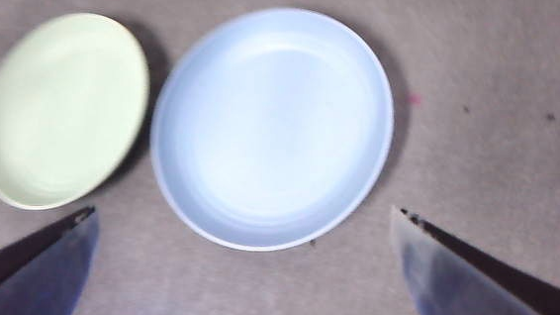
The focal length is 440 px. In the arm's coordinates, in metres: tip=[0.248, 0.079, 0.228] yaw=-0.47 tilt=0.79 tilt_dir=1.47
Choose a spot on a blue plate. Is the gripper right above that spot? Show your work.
Blue plate: pixel (273, 121)
Where the gripper would land: (352, 265)
Gap right in the image ≈ -0.058 m
Gap up in the image ≈ 0.118 m
Image right, in the arm's axes = (cos(yaw), sin(yaw)) = (cos(-0.47), sin(-0.47)) = (0.892, -0.453)
Image up, in the arm's axes = (-sin(yaw), cos(yaw)) = (0.453, 0.892)
Move = gap right · image right + gap up · image up = -0.058 · (0.892, -0.453) + 0.118 · (0.453, 0.892) = (0.002, 0.132) m
Target = tip + move = (0.248, 0.079) + (0.002, 0.132) = (0.250, 0.211) m
Length of the move = √(0.002² + 0.132²) = 0.132 m
Lined up (within 0.02 m)? 0.132 ≥ 0.02, so no
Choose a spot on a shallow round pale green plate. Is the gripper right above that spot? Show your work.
Shallow round pale green plate: pixel (64, 103)
Where the gripper would land: (352, 265)
Gap right in the image ≈ -0.282 m
Gap up in the image ≈ 0.164 m
Image right, in the arm's axes = (cos(yaw), sin(yaw)) = (cos(-0.47), sin(-0.47)) = (0.892, -0.453)
Image up, in the arm's axes = (-sin(yaw), cos(yaw)) = (0.453, 0.892)
Move = gap right · image right + gap up · image up = -0.282 · (0.892, -0.453) + 0.164 · (0.453, 0.892) = (-0.177, 0.274) m
Target = tip + move = (0.248, 0.079) + (-0.177, 0.274) = (0.071, 0.353) m
Length of the move = √((-0.177)² + 0.274²) = 0.326 m
Lined up (within 0.02 m)? 0.326 ≥ 0.02, so no
